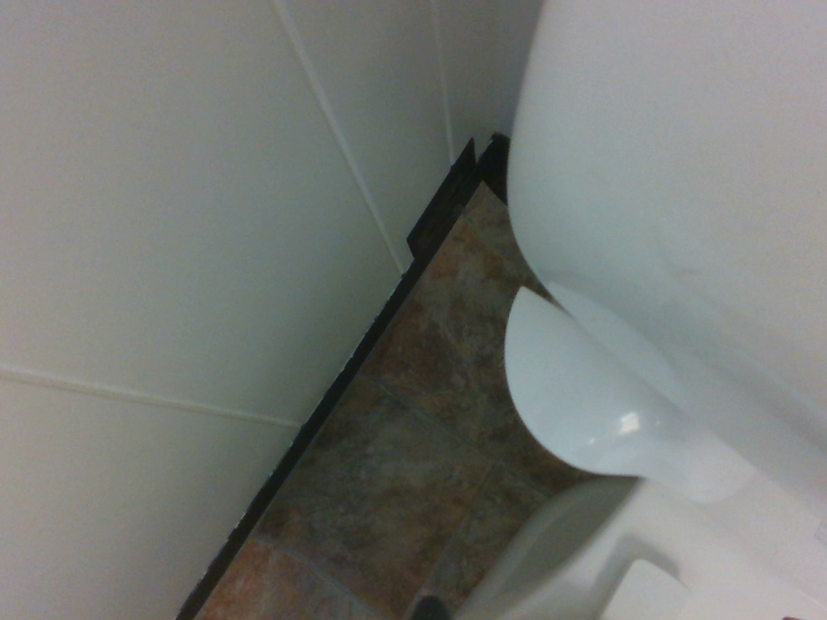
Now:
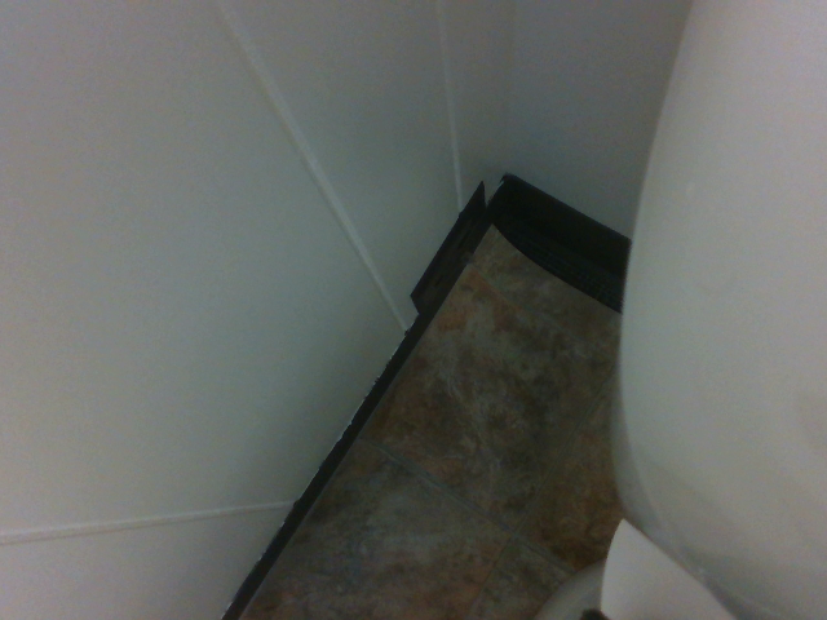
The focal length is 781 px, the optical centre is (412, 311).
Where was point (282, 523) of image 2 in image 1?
[290, 444]
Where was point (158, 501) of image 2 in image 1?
[190, 389]
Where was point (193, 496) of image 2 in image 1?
[218, 392]
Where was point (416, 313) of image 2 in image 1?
[412, 257]
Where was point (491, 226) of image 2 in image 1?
[482, 183]
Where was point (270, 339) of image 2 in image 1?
[285, 256]
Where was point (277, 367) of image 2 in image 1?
[289, 285]
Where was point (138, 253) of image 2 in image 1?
[187, 159]
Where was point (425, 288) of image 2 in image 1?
[420, 234]
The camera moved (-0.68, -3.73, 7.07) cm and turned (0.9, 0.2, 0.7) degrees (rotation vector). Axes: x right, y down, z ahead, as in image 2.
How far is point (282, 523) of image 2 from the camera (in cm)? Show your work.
Match in image 1: (290, 444)
Lens distortion: small
Without the rotation = (290, 444) rotated by (-0.9, -0.2, -0.7) degrees = (289, 458)
Disparity in y = 458 - 523 = -65 px
Pixels from centre = 458 - 311 = 147 px
Depth = (focal length * move down - pixels from centre * move ahead) / disparity = (781 * (-3.73) - 147 * 7.07) / (-65) = (-2913.13 - 1039.29) / (-65) = -3952.42 / (-65) = 60.8 cm
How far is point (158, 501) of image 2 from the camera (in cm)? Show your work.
Match in image 1: (190, 389)
Lens distortion: small
Without the rotation = (190, 389) rotated by (-0.9, -0.2, -0.7) degrees = (188, 404)
Disparity in y = 404 - 501 = -97 px
Pixels from centre = 404 - 311 = 93 px
Depth = (focal length * move down - pixels from centre * move ahead) / disparity = (781 * (-3.73) - 93 * 7.07) / (-97) = (-2913.13 - 657.51) / (-97) = -3570.64 / (-97) = 36.8 cm
